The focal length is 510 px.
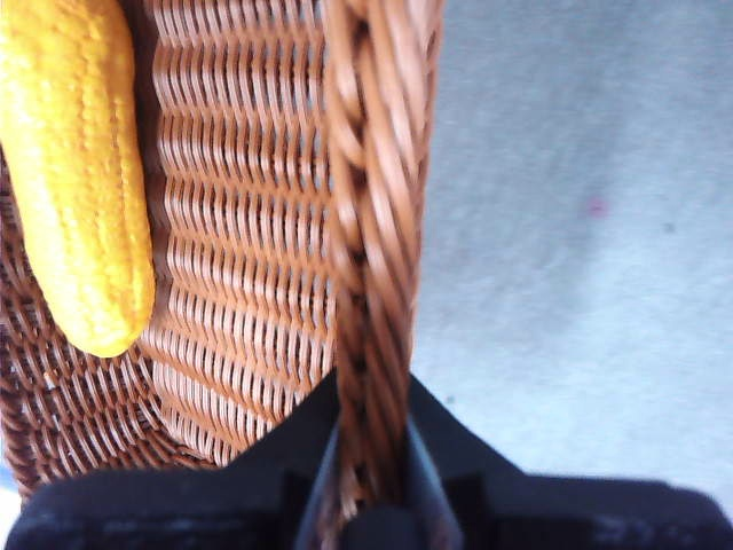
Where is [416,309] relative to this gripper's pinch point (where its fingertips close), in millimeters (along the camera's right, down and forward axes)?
(25, -4, 178)

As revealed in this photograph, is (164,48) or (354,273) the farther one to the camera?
(164,48)

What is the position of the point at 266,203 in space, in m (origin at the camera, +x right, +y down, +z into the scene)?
(-0.038, -0.025, 0.182)

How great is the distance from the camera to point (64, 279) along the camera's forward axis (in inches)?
7.67

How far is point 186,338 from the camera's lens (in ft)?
0.727

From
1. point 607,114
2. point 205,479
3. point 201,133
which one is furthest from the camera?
point 607,114

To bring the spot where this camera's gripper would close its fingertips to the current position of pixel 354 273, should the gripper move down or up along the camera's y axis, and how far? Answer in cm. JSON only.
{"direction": "up", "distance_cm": 2.6}

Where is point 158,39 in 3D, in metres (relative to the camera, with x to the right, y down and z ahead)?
(-0.081, -0.087, 0.193)

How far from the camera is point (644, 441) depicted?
29.5cm

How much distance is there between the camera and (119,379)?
245mm

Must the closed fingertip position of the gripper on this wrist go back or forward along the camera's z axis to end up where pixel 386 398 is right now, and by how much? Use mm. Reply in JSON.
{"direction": "back", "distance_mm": 36}

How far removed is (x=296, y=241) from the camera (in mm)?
179

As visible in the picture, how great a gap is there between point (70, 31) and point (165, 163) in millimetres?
53

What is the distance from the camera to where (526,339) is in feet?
0.986

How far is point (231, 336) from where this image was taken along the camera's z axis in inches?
8.07

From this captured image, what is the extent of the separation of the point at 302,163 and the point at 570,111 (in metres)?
0.174

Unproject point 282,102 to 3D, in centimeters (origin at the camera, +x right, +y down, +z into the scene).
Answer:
(-3.1, -5.6, 17.0)

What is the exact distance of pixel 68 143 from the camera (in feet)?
0.599

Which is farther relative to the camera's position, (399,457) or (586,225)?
(586,225)

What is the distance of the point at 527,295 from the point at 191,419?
7.43 inches

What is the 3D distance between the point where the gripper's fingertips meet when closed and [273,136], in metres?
0.090

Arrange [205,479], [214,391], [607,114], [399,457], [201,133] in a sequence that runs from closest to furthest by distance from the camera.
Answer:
[205,479]
[399,457]
[201,133]
[214,391]
[607,114]

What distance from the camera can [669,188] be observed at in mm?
274

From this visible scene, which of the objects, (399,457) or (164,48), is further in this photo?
(164,48)

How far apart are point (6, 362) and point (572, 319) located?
0.278 m

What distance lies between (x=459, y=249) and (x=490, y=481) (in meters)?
0.247

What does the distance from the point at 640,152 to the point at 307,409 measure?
0.248m
